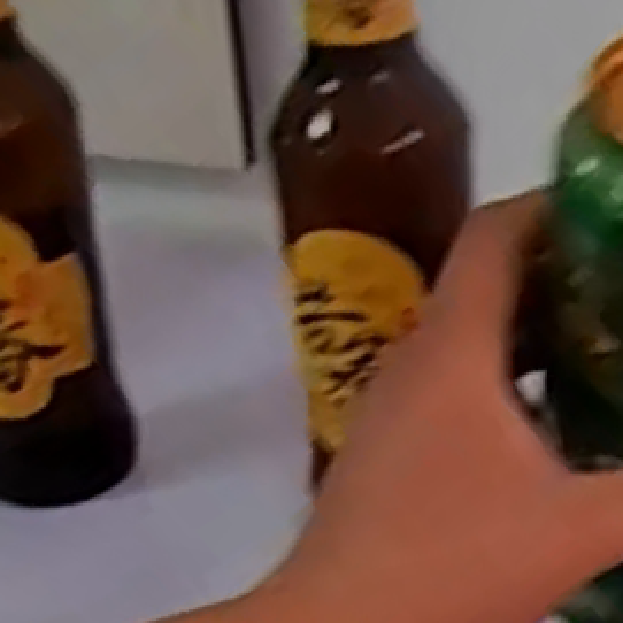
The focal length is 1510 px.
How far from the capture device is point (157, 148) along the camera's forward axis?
0.880 meters

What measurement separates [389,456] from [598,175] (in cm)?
8.2

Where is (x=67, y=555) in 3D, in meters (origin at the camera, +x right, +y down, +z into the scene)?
(-0.103, 0.102, 0.634)

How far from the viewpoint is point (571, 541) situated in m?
0.337

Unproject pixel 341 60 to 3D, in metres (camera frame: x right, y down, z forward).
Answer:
(0.010, -0.078, 0.485)

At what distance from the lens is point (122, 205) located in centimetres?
89.5

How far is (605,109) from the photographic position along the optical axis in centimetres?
33.5

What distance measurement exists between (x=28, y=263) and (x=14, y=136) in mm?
45

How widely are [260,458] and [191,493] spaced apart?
0.034 metres

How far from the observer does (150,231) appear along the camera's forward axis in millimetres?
876

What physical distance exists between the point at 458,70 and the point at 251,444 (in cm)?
20.6

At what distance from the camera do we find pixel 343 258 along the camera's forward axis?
0.503 m

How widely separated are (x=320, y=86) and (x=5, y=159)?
151 mm

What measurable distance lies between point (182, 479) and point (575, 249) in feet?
1.042

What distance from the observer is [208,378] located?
2.369 feet

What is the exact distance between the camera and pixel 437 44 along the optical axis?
19.98 inches

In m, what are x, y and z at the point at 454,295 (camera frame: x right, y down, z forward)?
(0.034, -0.004, 0.363)

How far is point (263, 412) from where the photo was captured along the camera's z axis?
2.191ft
